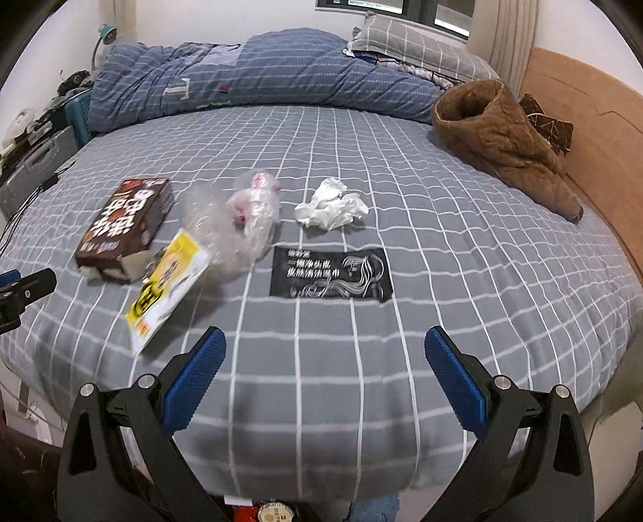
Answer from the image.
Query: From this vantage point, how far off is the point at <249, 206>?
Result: 24.8 centimeters.
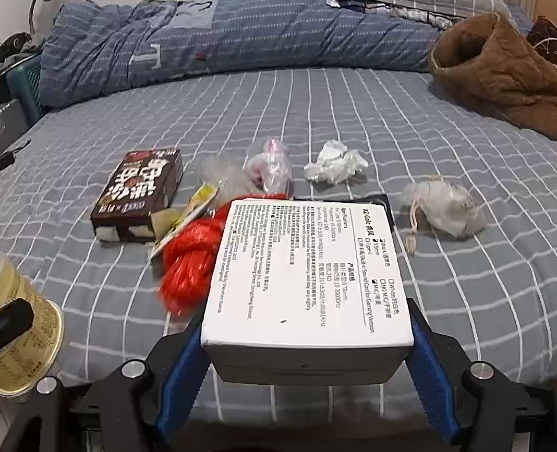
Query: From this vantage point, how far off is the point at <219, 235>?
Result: 28.8 centimeters.
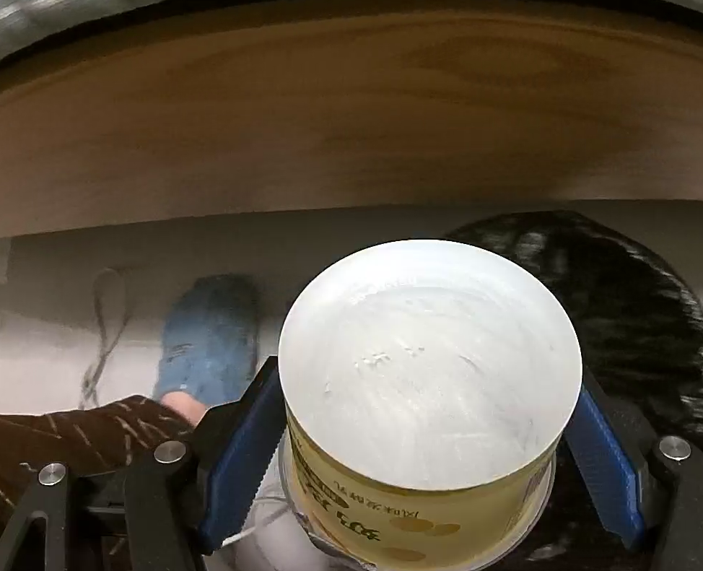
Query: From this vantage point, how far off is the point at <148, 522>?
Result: 6.0 centimeters.
